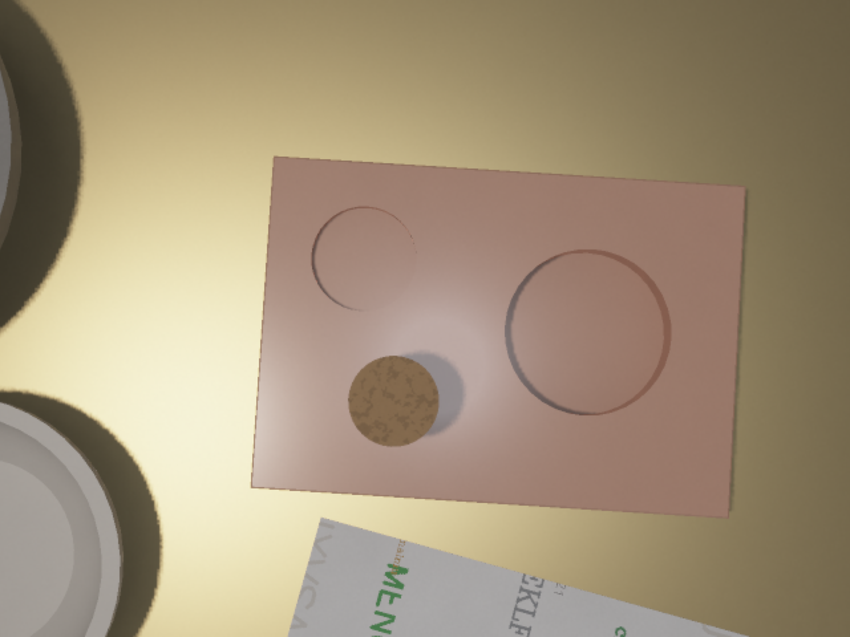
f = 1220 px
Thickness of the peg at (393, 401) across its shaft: 2.2cm
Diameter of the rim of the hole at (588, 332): 4.4cm
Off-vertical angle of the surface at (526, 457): 90°
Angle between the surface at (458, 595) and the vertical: 90°
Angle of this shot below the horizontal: 87°
